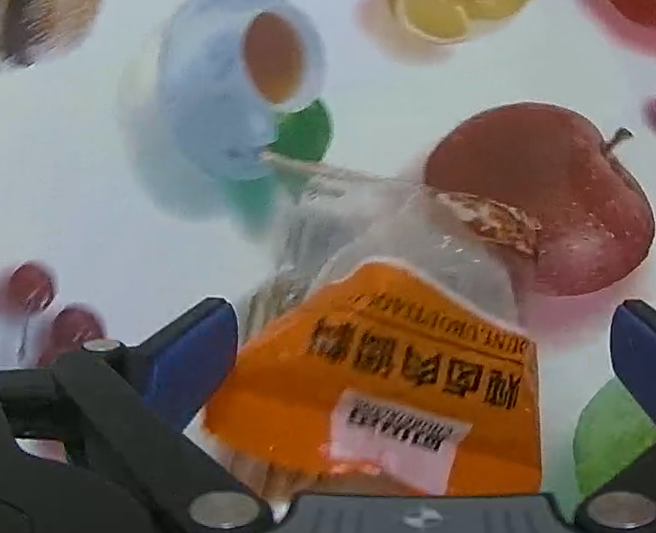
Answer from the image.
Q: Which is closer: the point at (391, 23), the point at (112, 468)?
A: The point at (112, 468)
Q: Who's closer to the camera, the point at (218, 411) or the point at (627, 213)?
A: The point at (218, 411)
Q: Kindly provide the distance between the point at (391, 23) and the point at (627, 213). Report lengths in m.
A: Approximately 0.127 m
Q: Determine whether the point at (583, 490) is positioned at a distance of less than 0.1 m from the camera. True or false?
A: False
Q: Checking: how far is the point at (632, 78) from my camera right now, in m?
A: Approximately 0.261 m
